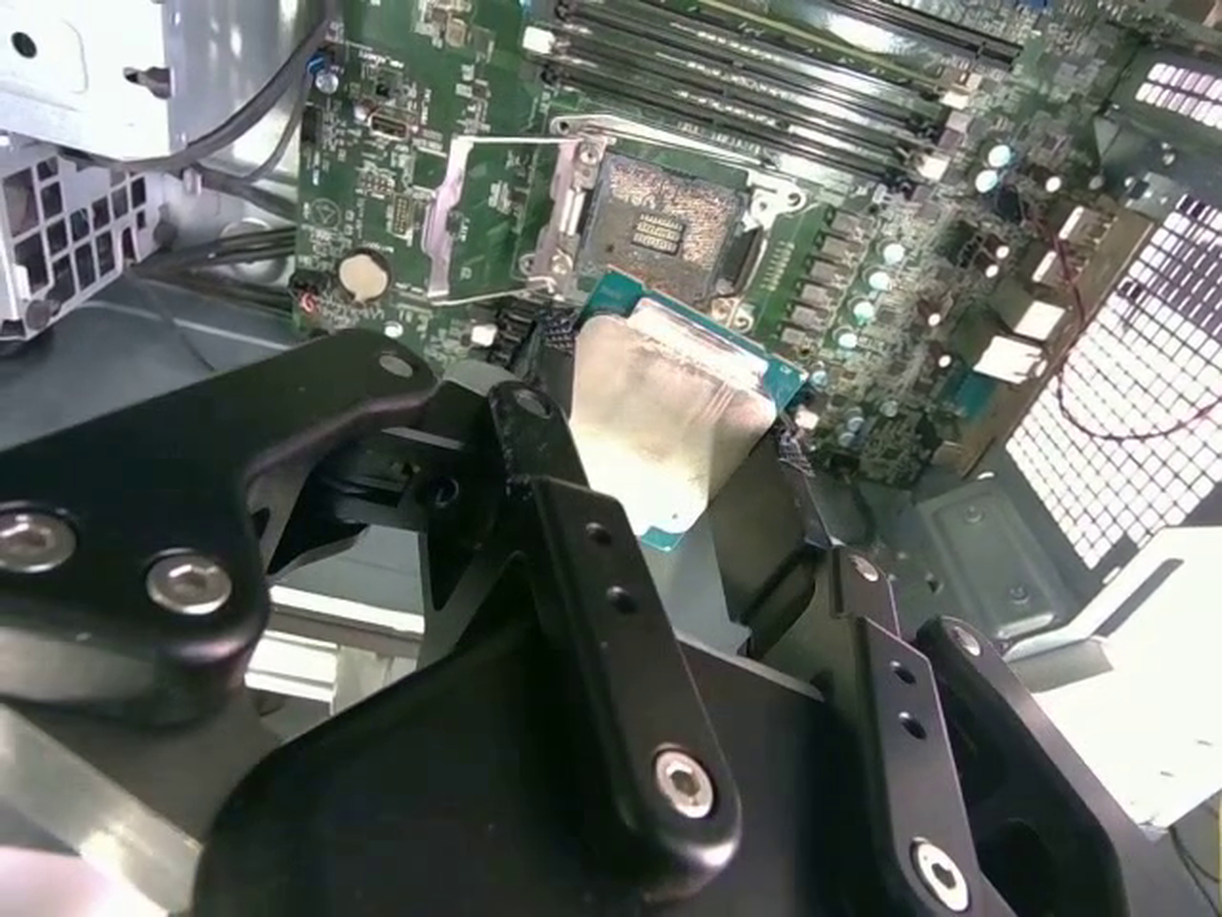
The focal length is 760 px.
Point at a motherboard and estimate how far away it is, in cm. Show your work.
Position in the image: (863, 182)
Edge pixels: (298, 243), (1121, 243)
Span in pixels = 1121 − 298 = 823 px
Physical span ≈ 32.1 cm
Depth = focal length × physical span ÷ span in pixels = 760 × 32.1 ÷ 823 = 29.6 cm
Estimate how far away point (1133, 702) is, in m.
0.248
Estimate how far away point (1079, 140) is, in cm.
28.1
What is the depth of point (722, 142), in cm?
28.4
